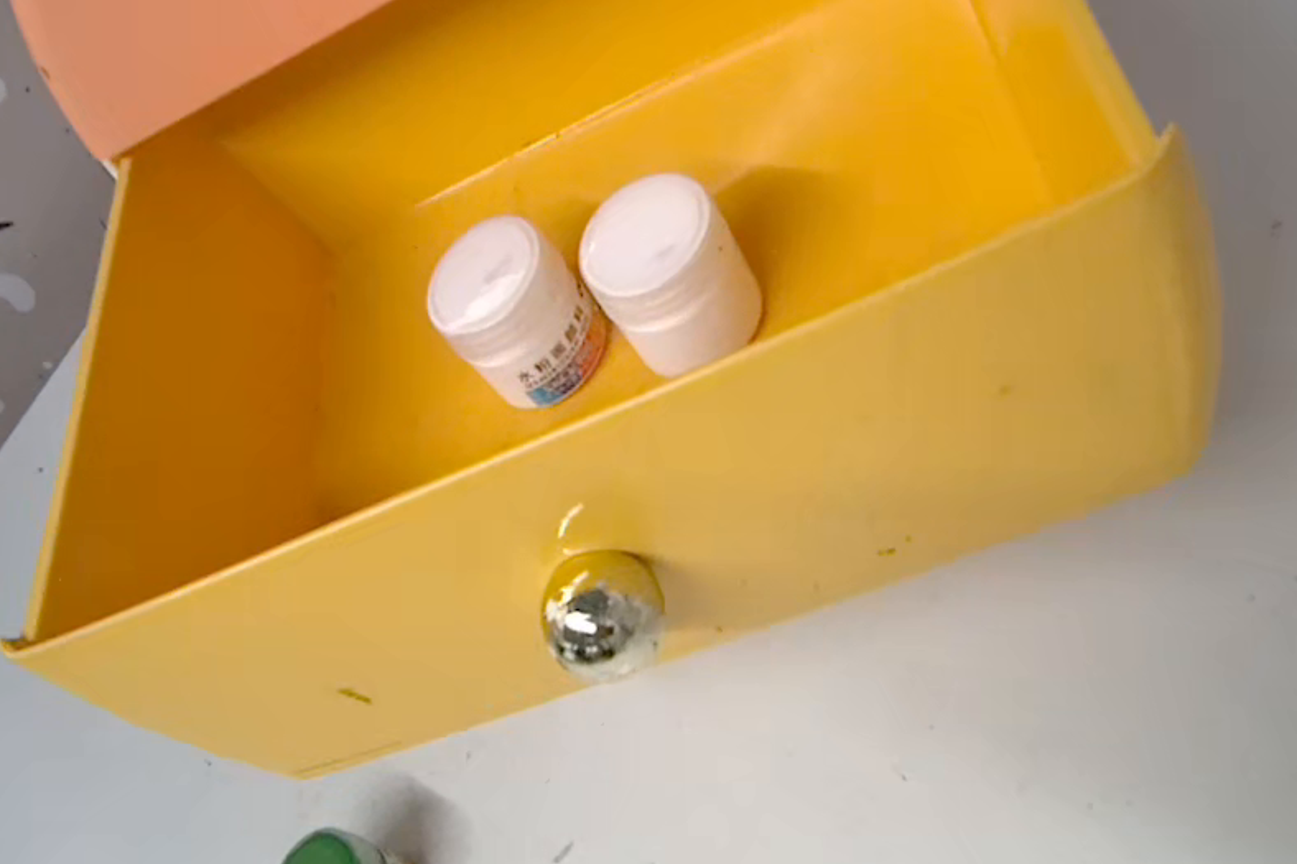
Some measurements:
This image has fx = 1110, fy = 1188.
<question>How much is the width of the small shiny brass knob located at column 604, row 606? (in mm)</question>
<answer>21</answer>
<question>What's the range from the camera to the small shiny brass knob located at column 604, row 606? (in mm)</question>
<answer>197</answer>
